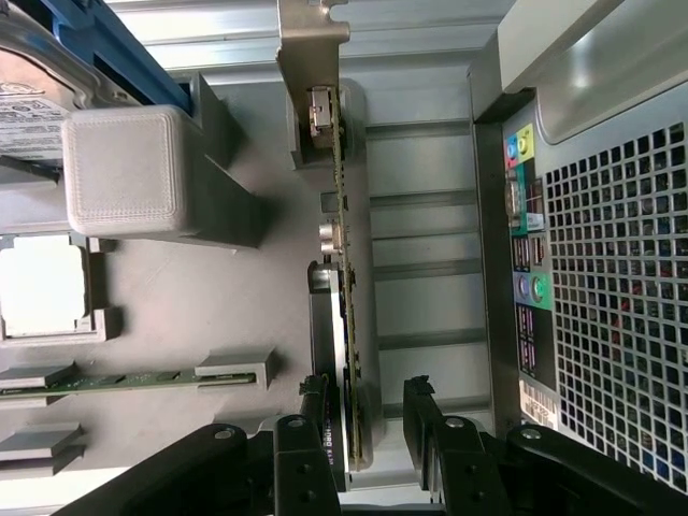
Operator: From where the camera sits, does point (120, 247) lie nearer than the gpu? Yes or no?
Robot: no
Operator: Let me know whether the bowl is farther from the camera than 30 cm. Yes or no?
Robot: I can't find the bowl in this picture.
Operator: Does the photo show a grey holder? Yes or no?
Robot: yes
